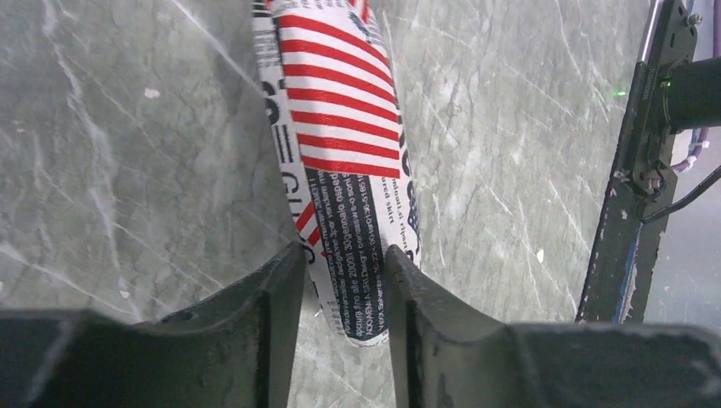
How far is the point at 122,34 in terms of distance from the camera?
0.450 ft

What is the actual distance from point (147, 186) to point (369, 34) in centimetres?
10.8

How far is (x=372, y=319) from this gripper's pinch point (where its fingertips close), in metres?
0.03

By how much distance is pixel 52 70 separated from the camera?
127 millimetres

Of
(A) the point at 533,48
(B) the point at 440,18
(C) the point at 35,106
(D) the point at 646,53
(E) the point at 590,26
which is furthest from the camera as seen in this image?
(D) the point at 646,53

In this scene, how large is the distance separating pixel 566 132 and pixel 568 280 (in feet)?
0.40

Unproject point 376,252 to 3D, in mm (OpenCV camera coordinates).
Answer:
(7, 18, 148)

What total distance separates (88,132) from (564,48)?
1.041 ft

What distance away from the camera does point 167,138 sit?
0.482ft

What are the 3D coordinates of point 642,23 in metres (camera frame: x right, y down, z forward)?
(0.272, -0.176, 0.349)

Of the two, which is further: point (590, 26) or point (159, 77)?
point (590, 26)

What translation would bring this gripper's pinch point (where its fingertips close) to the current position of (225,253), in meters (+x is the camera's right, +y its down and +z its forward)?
(-0.053, 0.003, 0.012)

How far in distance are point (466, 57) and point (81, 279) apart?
0.23 m

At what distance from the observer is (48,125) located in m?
0.13

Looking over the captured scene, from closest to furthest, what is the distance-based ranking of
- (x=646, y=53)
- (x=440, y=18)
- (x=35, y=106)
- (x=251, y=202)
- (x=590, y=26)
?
(x=35, y=106) < (x=251, y=202) < (x=440, y=18) < (x=590, y=26) < (x=646, y=53)

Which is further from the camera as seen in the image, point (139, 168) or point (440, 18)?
point (440, 18)

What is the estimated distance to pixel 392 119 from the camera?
0.15 m

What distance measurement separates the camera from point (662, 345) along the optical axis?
3.3 cm

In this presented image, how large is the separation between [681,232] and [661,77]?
0.18 m

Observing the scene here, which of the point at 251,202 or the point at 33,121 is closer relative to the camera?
the point at 33,121

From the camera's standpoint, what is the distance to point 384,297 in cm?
14.9

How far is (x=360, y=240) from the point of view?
0.14m

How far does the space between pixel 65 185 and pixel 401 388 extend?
0.440 feet

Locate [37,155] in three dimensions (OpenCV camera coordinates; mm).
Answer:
(-112, -18, 126)

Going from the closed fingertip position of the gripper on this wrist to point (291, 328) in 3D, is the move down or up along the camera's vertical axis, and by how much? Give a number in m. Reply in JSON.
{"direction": "down", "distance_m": 0.021}

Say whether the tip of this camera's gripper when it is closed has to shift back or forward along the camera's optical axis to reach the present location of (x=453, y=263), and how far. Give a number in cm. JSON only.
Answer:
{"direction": "forward", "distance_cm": 8.5}

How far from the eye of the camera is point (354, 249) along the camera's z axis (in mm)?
145
